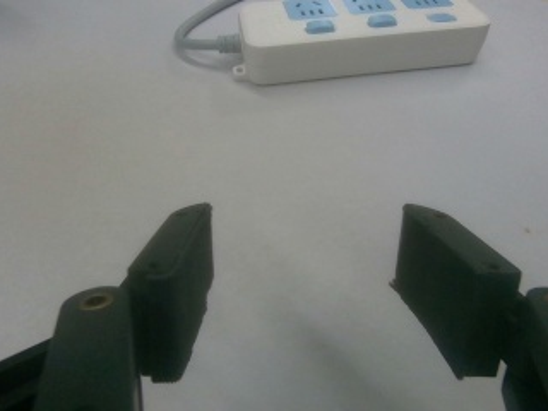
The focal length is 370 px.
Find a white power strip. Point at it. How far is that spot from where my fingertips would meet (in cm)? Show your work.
Where the fingertips would meet: at (302, 227), depth: about 11.2 cm
White power strip: at (310, 38), depth: about 23.7 cm
Ahead = object depth - fingertip depth = 23.7 - 11.2 = 12.5 cm
Right of the fingertips: about 1.5 cm
Down from the fingertips: about -11.3 cm
Distance = sqrt(ahead^2 + right^2 + down^2) = sqrt(12.5^2 + 1.5^2 + (-11.3)^2) = 16.9 cm
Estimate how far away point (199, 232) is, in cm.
8.7
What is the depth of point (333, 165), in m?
0.20
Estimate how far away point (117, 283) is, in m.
0.16
